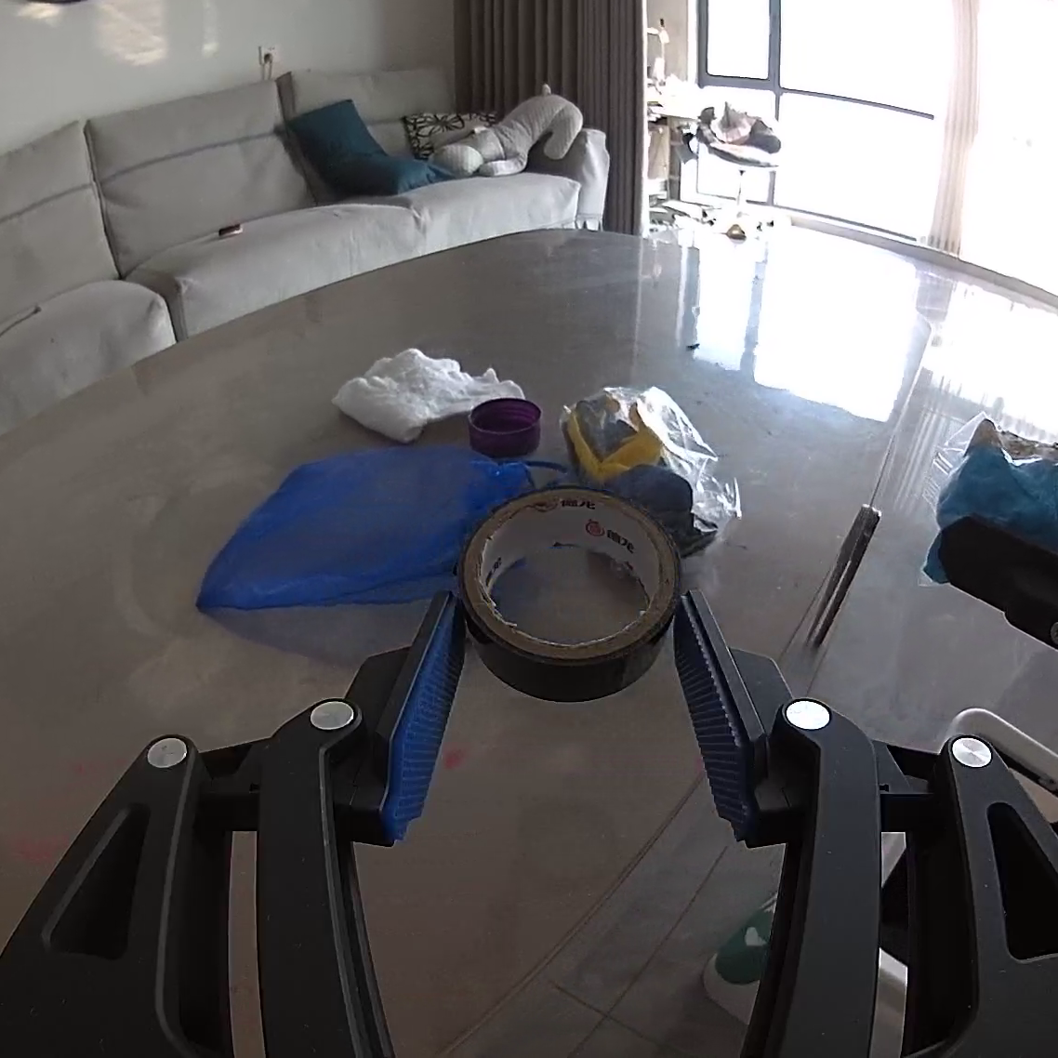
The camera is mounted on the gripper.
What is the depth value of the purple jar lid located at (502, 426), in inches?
Close to 13.9in.
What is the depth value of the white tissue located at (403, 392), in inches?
Close to 14.3in.
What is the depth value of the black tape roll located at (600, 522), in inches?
Close to 5.2in.
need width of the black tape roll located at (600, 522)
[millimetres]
Close to 44mm.
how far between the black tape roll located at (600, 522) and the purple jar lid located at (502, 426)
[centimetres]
22.9cm or so.
